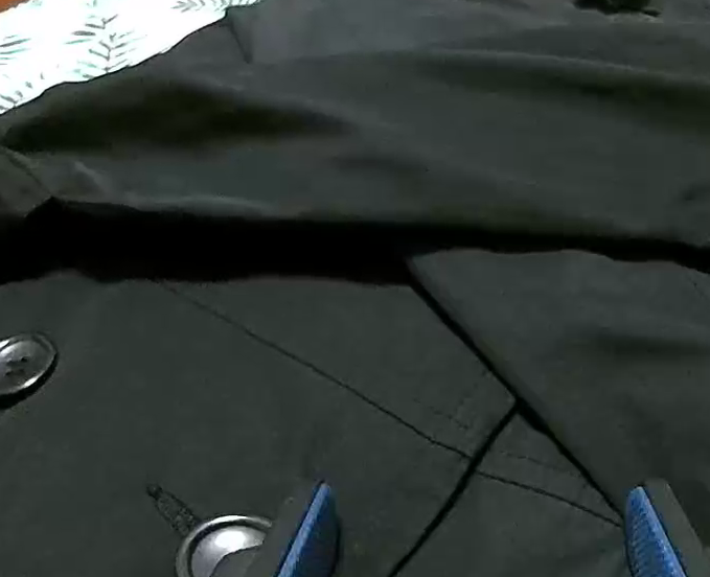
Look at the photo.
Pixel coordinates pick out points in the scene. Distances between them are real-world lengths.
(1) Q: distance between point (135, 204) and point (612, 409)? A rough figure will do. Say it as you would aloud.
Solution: fourteen centimetres
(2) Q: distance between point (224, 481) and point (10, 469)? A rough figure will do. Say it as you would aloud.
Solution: six centimetres
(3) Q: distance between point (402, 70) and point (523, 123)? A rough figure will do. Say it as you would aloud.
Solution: four centimetres
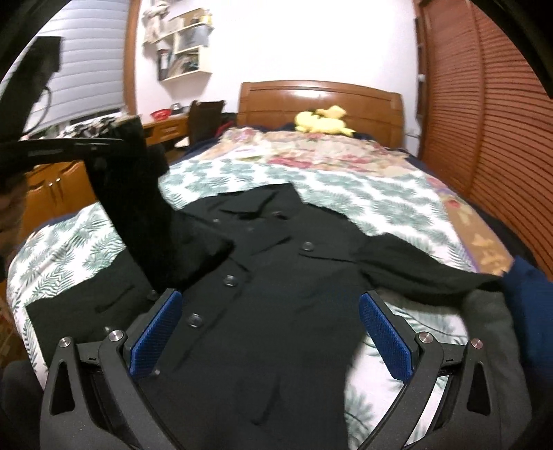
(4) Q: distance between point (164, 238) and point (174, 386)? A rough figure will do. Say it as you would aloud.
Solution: nineteen centimetres
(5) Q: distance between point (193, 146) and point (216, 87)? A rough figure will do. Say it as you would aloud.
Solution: one hundred one centimetres
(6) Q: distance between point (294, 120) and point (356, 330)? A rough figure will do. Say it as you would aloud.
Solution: one hundred seventy-four centimetres
